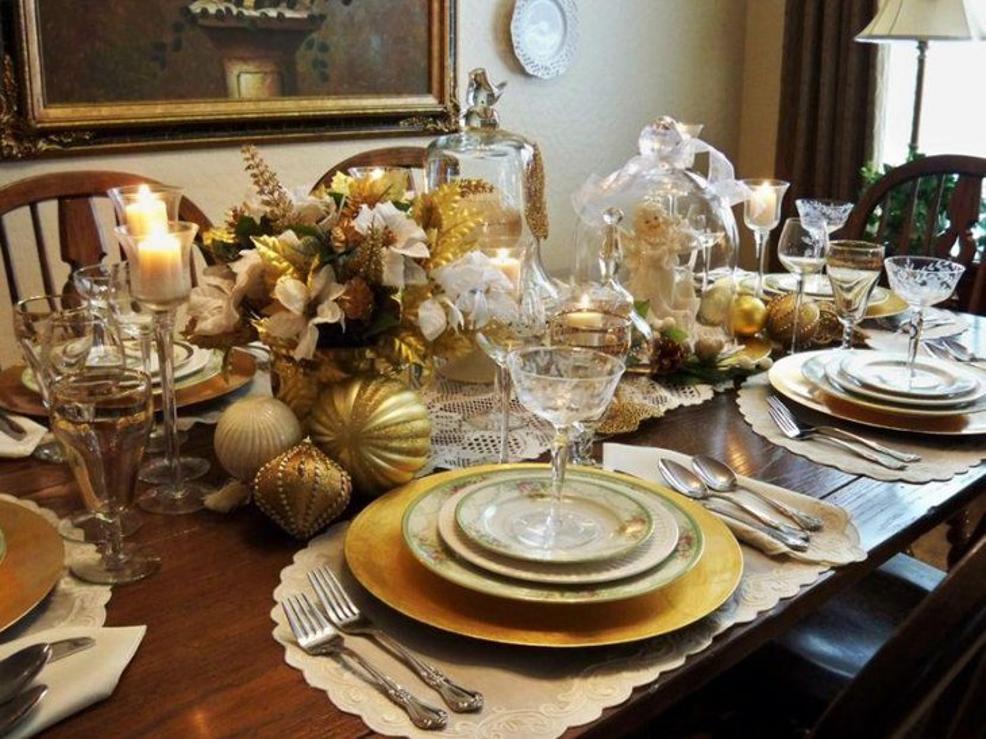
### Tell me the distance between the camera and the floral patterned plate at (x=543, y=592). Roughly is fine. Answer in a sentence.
The floral patterned plate at (x=543, y=592) sits about 1.3 m away.

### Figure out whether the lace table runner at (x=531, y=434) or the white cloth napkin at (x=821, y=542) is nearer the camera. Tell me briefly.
Going with the white cloth napkin.

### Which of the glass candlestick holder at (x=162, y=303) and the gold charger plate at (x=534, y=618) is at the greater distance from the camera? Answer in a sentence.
The glass candlestick holder is more distant.

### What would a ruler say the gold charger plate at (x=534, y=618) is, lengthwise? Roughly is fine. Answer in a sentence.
It's about 0.3 m long.

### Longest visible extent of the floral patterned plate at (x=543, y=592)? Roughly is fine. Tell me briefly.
Probably 0.3 m.

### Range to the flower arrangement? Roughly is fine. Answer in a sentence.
The flower arrangement sits about 1.5 m away.

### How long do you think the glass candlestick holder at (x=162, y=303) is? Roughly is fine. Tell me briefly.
About 0.3 m, I think.

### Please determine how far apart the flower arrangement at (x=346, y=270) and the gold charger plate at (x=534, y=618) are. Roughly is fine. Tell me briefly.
Estimated: 0.4 m.

